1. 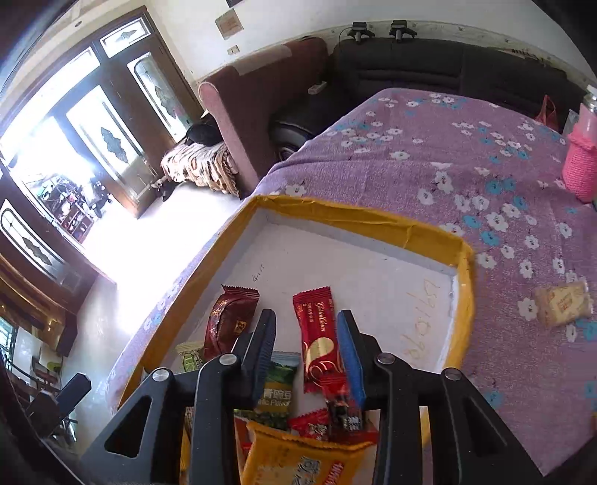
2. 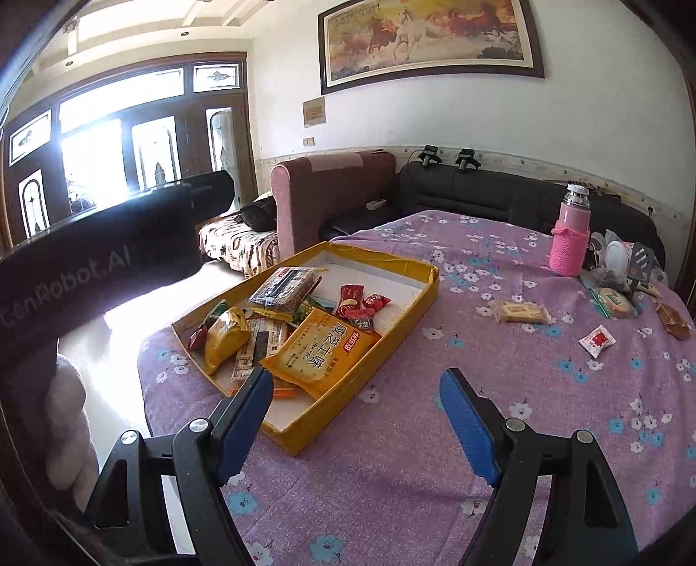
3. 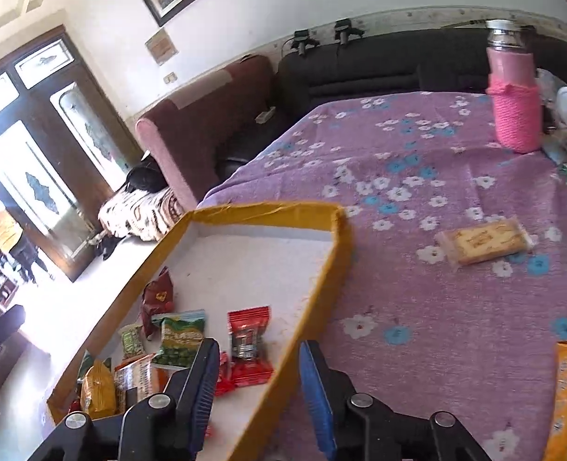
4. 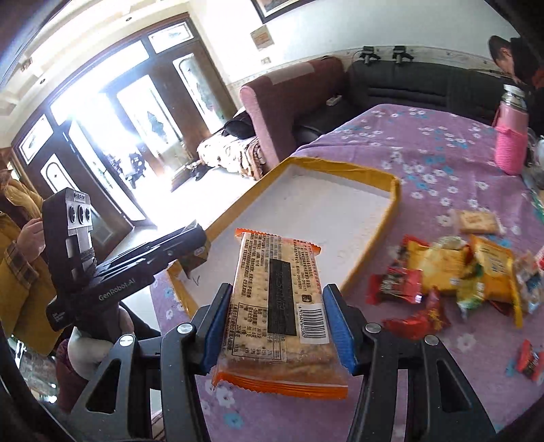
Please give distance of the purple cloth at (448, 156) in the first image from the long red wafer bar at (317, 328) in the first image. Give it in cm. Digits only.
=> 28.9
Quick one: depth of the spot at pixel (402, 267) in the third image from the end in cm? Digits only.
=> 42.3
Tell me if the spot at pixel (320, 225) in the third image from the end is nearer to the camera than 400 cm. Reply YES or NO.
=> YES
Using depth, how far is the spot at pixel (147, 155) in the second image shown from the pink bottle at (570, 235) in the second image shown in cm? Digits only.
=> 337.8
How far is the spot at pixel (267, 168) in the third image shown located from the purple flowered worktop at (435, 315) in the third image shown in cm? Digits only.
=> 35.2
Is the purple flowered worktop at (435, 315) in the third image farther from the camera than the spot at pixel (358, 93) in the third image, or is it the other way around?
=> spot at pixel (358, 93) in the third image
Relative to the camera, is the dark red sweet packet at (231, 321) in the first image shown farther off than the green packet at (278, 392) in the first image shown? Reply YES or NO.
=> YES
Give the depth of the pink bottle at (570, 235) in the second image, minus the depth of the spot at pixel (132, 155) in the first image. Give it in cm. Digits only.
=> -164.5
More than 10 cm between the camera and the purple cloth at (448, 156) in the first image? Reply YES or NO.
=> YES
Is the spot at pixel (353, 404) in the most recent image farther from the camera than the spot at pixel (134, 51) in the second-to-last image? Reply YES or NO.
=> NO
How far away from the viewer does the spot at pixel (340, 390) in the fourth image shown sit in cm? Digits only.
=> 6.9
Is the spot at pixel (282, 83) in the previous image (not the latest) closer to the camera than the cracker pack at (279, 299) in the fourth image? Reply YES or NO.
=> NO
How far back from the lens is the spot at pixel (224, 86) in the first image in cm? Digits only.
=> 84.9
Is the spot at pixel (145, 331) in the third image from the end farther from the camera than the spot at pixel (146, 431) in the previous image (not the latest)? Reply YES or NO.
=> YES
